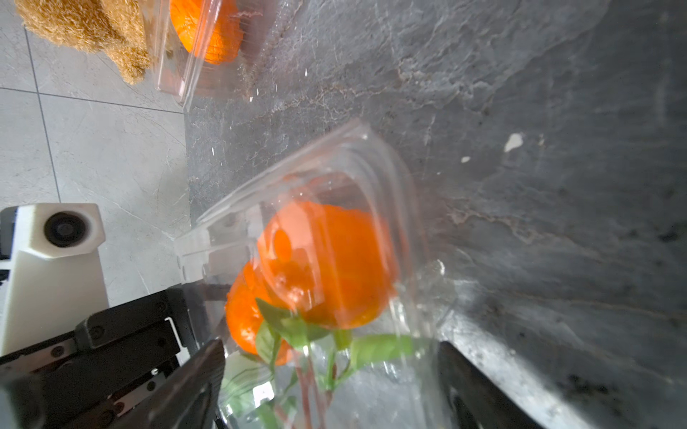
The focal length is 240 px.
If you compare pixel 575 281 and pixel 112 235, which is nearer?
pixel 575 281

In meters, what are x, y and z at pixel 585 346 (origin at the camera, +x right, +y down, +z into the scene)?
(0.083, 0.040, 0.078)

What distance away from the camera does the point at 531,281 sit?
87 mm

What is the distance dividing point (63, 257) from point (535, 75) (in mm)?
256

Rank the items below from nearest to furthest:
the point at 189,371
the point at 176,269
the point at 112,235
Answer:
the point at 189,371, the point at 112,235, the point at 176,269

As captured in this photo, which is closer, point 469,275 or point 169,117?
point 469,275

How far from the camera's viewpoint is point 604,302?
7.4cm

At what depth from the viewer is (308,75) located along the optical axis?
164 mm

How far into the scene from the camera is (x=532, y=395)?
90mm

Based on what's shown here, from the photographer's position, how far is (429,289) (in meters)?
0.116

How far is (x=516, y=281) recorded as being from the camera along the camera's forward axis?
9.0 centimetres

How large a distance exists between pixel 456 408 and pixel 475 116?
10.0cm

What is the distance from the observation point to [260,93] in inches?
8.35

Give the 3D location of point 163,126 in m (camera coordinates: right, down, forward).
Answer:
(-0.319, -0.159, 0.459)

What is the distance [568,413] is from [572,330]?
1.12 inches

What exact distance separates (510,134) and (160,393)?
135mm

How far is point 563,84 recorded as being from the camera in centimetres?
7.5

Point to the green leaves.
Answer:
(294, 326)
